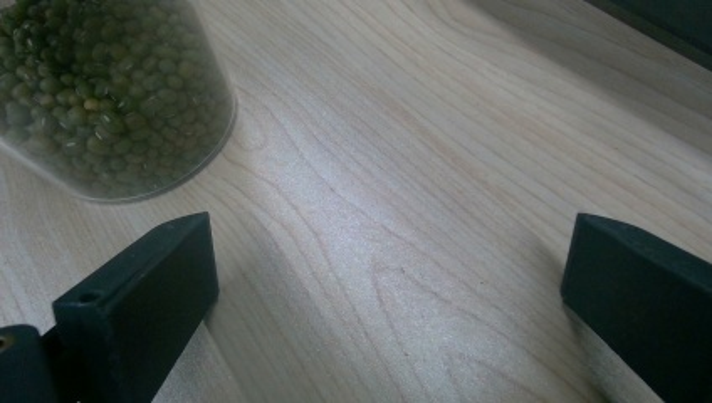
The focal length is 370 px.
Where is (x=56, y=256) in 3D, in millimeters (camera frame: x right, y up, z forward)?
(-84, -15, 101)

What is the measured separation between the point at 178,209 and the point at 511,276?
0.332 feet

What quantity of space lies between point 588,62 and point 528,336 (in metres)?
0.108

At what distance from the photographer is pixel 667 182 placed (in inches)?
4.48

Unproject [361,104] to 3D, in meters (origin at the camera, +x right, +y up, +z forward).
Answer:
(0.002, 0.034, 0.129)

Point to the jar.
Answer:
[101,93]

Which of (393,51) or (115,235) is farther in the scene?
(393,51)

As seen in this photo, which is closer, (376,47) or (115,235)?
(115,235)

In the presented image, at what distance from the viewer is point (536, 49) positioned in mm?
141

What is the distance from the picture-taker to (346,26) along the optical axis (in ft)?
0.488

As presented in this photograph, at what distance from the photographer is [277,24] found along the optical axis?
0.492ft

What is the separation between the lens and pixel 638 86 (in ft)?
0.433

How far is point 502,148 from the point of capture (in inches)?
4.73

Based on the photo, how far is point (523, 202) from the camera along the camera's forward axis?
111mm

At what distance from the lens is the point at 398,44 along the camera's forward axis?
14.3cm

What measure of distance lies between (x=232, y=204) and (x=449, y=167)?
0.226ft

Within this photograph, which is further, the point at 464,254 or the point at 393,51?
the point at 393,51

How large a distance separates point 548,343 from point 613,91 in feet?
0.313
